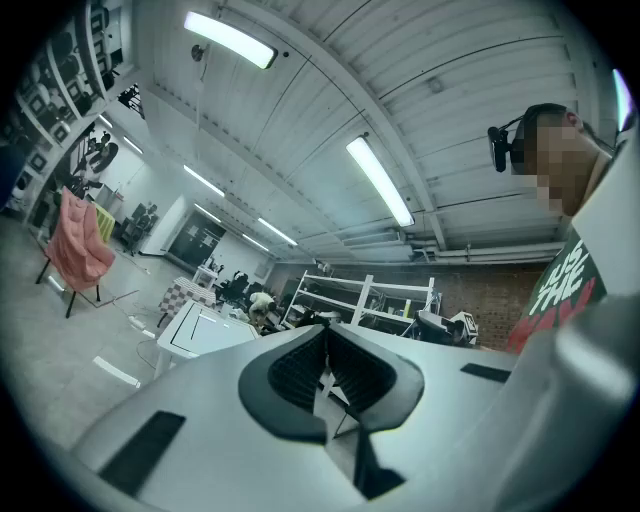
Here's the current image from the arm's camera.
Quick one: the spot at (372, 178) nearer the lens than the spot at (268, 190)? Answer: yes
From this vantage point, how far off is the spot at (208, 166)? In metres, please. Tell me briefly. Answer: Roughly 2.89 m from the viewpoint.
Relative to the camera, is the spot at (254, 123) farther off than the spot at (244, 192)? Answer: no
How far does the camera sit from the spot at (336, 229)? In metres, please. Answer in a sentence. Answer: The camera is 3.29 m from the spot at (336, 229).
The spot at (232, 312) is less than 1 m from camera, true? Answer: no
